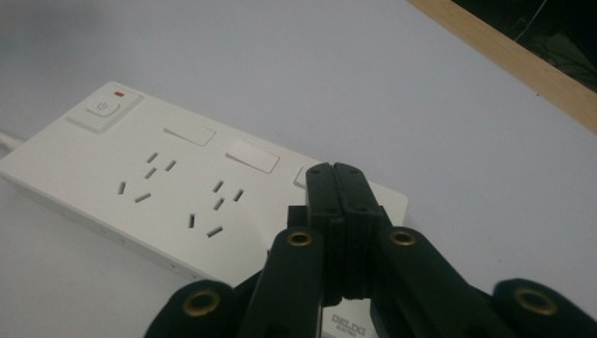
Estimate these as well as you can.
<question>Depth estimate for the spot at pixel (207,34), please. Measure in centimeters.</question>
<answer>29.6 cm</answer>
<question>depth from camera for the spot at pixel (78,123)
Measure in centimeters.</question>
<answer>18.6 cm</answer>
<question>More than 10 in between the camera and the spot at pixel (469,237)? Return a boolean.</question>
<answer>False</answer>
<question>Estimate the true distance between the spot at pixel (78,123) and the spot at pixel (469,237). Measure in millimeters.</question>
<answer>250 mm</answer>
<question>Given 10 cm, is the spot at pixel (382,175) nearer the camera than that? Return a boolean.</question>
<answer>False</answer>
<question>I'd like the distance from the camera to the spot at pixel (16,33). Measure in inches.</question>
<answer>10.8 in</answer>
